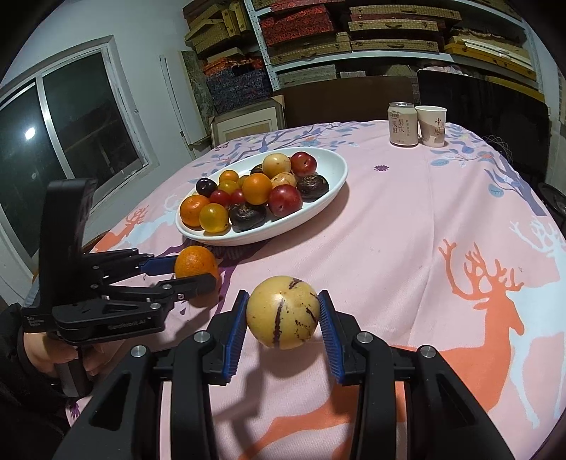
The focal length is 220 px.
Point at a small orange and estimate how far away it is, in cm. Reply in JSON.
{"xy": [193, 261], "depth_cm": 18.8}
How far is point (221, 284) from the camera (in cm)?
21.2
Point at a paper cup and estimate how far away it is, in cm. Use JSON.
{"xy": [431, 117], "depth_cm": 30.7}
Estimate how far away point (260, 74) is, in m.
1.23
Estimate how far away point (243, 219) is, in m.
0.25
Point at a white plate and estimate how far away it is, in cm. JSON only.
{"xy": [331, 165], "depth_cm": 30.6}
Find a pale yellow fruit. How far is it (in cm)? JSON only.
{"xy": [283, 307], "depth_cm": 10.0}
